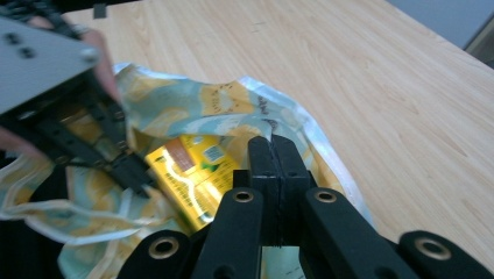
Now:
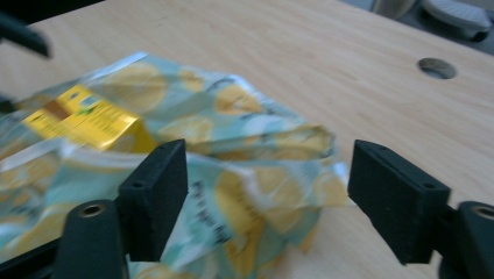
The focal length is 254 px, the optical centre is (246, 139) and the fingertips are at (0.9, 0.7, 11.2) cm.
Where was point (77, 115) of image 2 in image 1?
[202, 168]
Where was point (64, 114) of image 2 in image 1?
[189, 160]
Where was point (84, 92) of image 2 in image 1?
[206, 141]
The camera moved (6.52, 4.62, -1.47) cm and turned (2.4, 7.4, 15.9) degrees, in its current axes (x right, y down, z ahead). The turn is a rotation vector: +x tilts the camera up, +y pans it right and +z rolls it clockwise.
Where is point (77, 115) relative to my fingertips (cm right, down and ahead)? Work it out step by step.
Same point in image 1: (202, 168)
Lens distortion: small
Corrected for the turn = (202, 168) rotated by (-2.4, -7.4, -15.9) degrees = (179, 196)
Disparity in x = 179 - 77 = 102 px
Pixels from centre = 179 - 246 = -67 px
Depth = (focal length × move right - pixels from centre × move ahead) / disparity = (254 × 6.52 - (-67) × (-1.47)) / 102 = (1656.08 - 98.49) / 102 = 1557.59 / 102 = 15.3 cm
Right of the camera = (x - centre x) × depth / focal length = (77 - 246) × 15.3 / 254 = -10.2 cm
Down from the camera = (y - centre y) × depth / focal length = (115 - 139) × 15.3 / 254 = -1.4 cm
From the fingertips = (right, down, depth) - fingertips = (-10.2, -1.4, 15.3) - (0.9, 0.7, 11.2) = (-11.1, -2.1, 4.1) cm
Between the fingers? no
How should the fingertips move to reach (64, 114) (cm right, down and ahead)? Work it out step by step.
Same point in image 1: (189, 160)
Lens distortion: small
Corrected for the turn = (189, 160) rotated by (-2.4, -7.4, -15.9) degrees = (163, 192)
Disparity in x = 163 - 64 = 99 px
Pixels from centre = 163 - 246 = -83 px
Depth = (focal length × move right - pixels from centre × move ahead) / disparity = (254 × 6.52 - (-83) × (-1.47)) / 99 = (1656.08 - 122.01) / 99 = 1534.07 / 99 = 15.5 cm
Right of the camera = (x - centre x) × depth / focal length = (64 - 246) × 15.5 / 254 = -11.1 cm
Down from the camera = (y - centre y) × depth / focal length = (114 - 139) × 15.5 / 254 = -1.5 cm
From the fingertips = (right, down, depth) - fingertips = (-11.1, -1.5, 15.5) - (0.9, 0.7, 11.2) = (-12.0, -2.2, 4.3) cm
Between the fingers? no
